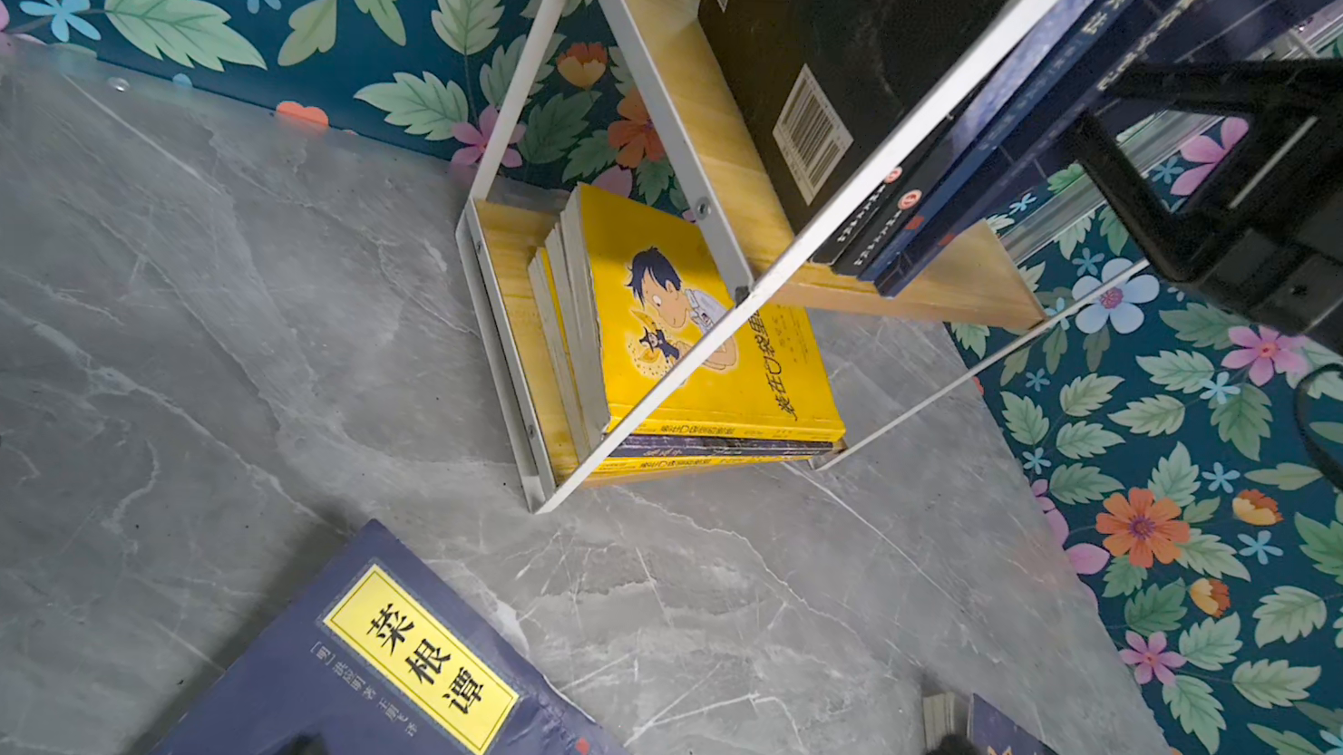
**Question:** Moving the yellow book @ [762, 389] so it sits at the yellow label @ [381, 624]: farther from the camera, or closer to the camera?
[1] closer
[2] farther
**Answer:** 1

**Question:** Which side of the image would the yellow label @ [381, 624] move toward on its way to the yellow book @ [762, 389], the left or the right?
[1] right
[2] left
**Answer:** 1

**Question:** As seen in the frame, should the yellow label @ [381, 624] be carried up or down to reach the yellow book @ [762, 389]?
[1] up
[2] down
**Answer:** 1

